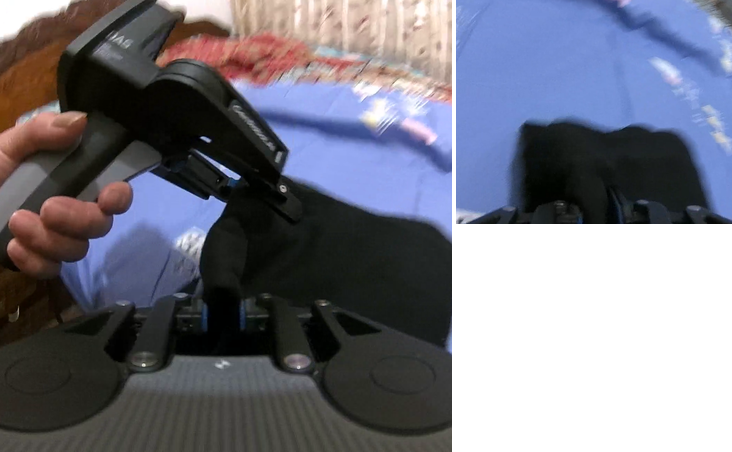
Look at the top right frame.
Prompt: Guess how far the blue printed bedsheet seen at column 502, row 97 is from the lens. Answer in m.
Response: about 0.248 metres

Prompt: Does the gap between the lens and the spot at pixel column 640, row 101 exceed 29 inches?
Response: no

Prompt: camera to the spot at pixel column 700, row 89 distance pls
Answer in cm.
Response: about 56.7 centimetres

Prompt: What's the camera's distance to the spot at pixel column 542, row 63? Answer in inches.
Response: about 12.6 inches

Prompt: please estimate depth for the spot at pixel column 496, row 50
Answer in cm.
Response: about 28.4 centimetres

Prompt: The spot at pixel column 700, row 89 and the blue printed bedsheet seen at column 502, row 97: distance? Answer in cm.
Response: about 49.9 centimetres

